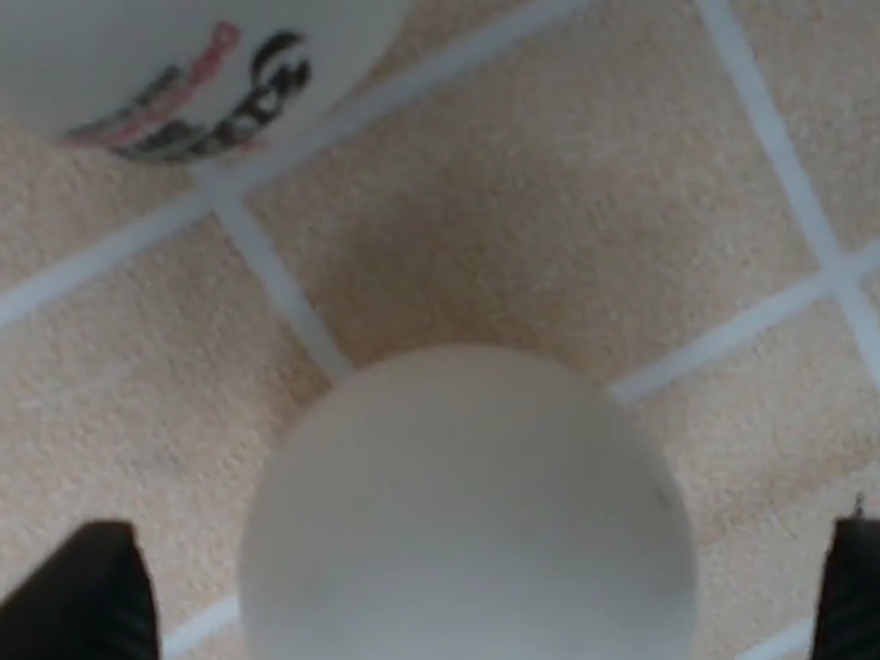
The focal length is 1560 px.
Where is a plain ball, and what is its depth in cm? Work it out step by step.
Position in the image: (469, 579)
Edges: (239, 584), (697, 584)
Apparent span = 697 − 239 = 458 px
Physical span ≈ 3.8 cm
Depth = focal length × physical span / apparent span = 1560 × 3.8 / 458 = 12.9 cm
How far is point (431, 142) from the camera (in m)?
0.144
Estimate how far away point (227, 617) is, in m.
0.158
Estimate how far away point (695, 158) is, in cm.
14.9
